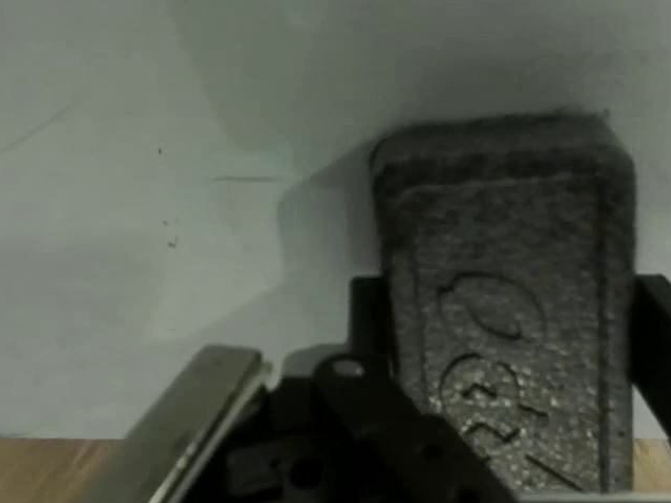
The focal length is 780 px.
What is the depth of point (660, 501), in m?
0.097
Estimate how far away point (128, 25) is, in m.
0.174
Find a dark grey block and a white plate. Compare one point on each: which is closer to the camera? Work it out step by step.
Dark grey block: at (511, 287), depth ≈ 15.5 cm
White plate: at (50, 108), depth ≈ 18.2 cm
Comparison: 15.5 < 18.2
Closer to the camera: dark grey block
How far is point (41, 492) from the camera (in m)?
0.622
